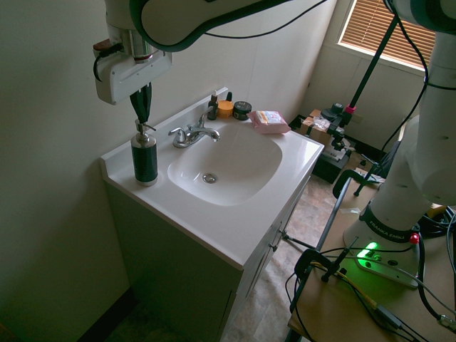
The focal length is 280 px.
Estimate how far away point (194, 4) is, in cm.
38.2
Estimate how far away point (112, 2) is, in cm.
45.9
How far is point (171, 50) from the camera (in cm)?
43.1
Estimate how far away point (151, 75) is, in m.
0.602
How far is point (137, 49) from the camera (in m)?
0.512
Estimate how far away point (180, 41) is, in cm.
41.3
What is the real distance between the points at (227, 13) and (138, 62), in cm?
22.8
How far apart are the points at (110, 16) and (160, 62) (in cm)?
14.3
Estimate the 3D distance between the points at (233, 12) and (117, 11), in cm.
21.2
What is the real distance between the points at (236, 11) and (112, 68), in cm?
24.5
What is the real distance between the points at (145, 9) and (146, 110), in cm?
29.1
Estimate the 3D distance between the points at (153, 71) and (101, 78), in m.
0.128
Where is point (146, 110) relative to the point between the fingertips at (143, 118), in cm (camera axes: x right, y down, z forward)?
1.3, -1.6, -2.3
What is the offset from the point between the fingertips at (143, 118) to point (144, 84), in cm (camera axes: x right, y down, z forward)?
2.3, -6.1, -6.7
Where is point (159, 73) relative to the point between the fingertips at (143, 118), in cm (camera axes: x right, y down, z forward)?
5.1, -9.2, -5.0
